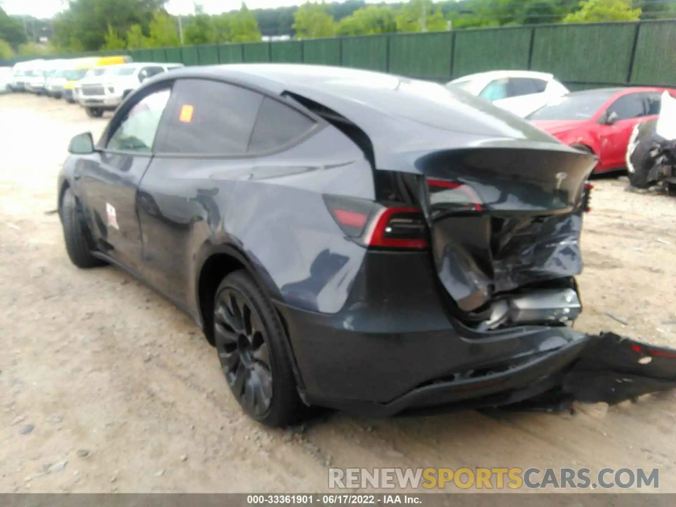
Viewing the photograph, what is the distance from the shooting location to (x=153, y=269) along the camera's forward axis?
12.5 feet

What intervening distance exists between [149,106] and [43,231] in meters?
3.47

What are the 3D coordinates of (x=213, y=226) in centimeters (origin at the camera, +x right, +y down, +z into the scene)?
(-62, -13, 298)

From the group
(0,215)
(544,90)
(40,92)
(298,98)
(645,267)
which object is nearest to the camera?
(298,98)

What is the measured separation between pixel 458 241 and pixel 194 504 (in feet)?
5.11

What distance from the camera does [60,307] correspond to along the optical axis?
4.56 meters

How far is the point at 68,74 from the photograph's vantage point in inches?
1156

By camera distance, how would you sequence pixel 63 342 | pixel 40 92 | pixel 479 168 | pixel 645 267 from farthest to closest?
pixel 40 92, pixel 645 267, pixel 63 342, pixel 479 168

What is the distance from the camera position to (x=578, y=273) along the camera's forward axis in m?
2.90

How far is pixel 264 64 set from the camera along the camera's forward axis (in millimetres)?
3656

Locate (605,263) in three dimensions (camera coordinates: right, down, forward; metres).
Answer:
(2.38, 0.09, 5.36)

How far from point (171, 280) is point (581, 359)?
7.52 ft

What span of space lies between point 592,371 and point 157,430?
2.13 meters

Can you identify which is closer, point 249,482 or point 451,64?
point 249,482

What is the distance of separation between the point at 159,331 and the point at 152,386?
2.42 feet

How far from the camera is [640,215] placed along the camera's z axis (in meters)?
7.05

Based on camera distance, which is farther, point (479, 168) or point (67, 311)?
point (67, 311)

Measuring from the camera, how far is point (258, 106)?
310 centimetres

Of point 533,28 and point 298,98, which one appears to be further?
point 533,28

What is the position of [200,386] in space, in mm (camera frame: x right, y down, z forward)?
(-782, 756, 3420)

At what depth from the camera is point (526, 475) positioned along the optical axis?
8.79 feet

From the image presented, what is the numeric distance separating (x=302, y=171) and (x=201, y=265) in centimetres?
85

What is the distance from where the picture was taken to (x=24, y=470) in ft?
9.03
